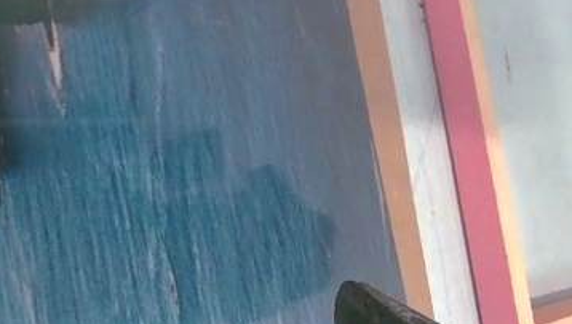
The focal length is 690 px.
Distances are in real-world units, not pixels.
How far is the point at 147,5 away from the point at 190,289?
0.11m

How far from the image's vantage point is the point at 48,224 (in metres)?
0.21

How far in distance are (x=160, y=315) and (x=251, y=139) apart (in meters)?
0.09

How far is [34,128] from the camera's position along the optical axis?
21.9 centimetres

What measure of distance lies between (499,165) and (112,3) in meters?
0.24

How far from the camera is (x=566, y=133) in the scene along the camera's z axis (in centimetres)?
51.0

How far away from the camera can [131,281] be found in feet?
0.77

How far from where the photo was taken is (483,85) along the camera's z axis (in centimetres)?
40.8

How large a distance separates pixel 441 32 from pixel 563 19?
0.568 ft

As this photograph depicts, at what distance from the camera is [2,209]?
0.20 metres

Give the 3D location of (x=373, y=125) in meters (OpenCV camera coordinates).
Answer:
(0.040, -0.017, 0.353)

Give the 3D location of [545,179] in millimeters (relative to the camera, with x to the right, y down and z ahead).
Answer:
(159, 13, 475)

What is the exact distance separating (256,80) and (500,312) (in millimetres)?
190

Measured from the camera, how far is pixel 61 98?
22.9 cm

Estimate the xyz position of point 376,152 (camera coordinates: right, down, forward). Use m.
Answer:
(0.041, -0.004, 0.350)

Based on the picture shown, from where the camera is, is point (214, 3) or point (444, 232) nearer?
point (214, 3)

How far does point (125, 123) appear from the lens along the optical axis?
9.70 inches

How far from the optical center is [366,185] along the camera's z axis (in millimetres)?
339

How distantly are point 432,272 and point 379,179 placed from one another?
61 mm
